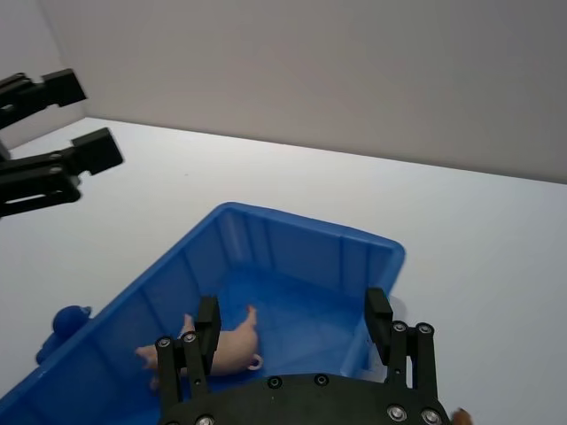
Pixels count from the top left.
Query: Figure out whether point (271, 310) or point (431, 412) is nearer the camera.
Result: point (431, 412)
Query: How much distance separates the camera from point (80, 266)?
Result: around 40.2 cm
Query: Camera distance of point (197, 257)?
Result: around 31.4 cm
Query: What distance separates point (508, 276) from the camera?
Result: around 31.5 cm
Query: Find the depth of point (306, 348).
Result: around 28.4 cm
Query: What's the camera's distance to point (64, 283)?
Result: around 38.2 cm
Query: Tell me the distance between point (80, 266) and point (306, 348).
Result: around 28.4 cm
Query: I need the actual distance from point (271, 310) to point (431, 412), not the on-screen one.
Result: around 22.6 cm
